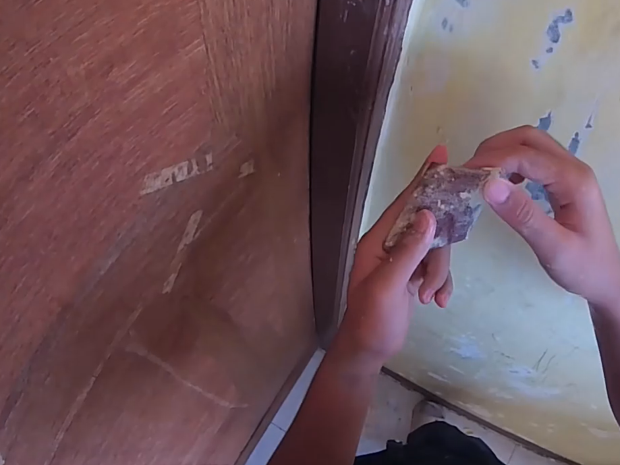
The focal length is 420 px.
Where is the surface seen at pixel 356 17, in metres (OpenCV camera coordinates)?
(0.029, -0.176, 0.309)

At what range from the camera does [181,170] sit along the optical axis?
31.5cm

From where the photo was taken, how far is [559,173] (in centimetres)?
22.9

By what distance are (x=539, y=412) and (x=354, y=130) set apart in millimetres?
948

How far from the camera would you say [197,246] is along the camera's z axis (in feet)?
1.310

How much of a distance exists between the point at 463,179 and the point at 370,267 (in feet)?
0.296

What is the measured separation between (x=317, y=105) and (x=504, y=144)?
8.79 inches

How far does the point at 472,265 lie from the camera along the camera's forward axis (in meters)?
0.592

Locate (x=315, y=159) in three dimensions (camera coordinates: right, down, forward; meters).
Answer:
(0.005, -0.090, 0.516)

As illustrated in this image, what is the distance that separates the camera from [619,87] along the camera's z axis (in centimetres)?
25.2

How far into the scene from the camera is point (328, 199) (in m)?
0.577

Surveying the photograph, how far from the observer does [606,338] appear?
0.931 feet

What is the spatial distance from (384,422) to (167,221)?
129.3 centimetres

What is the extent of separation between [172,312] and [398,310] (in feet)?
0.804

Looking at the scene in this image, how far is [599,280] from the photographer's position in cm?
23.3

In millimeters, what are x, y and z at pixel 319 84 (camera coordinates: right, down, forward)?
(4, -147, 400)

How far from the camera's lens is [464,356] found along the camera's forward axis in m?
0.881
